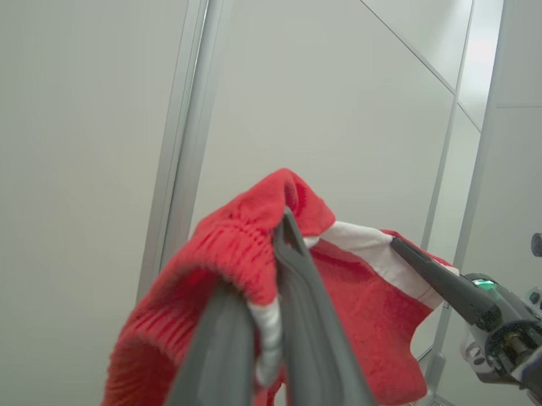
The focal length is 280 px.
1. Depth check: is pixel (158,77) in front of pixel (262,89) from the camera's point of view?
Yep
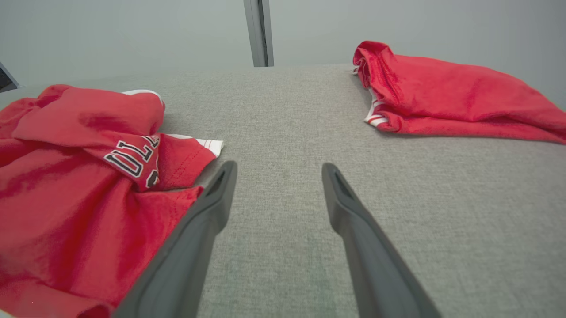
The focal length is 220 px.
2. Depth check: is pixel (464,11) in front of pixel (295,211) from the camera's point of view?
Nope
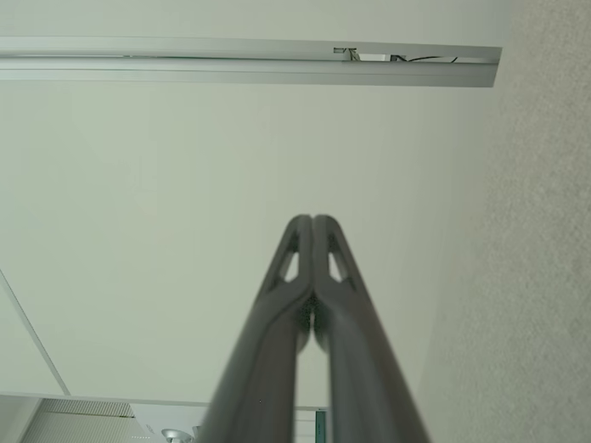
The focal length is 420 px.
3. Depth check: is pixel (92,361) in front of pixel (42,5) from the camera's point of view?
Nope
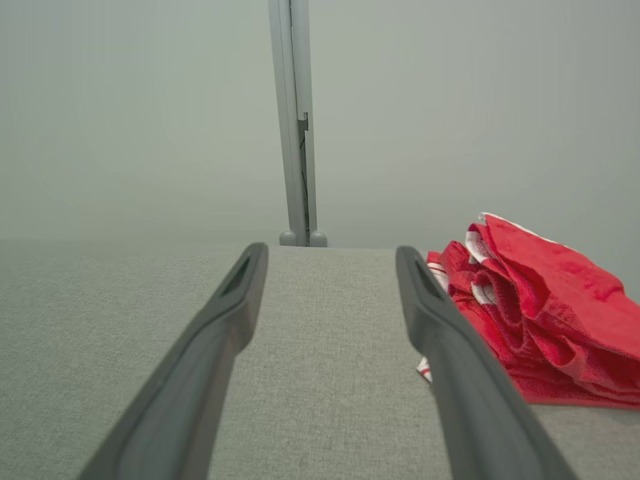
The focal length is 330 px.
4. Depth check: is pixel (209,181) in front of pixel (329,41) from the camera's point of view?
Nope
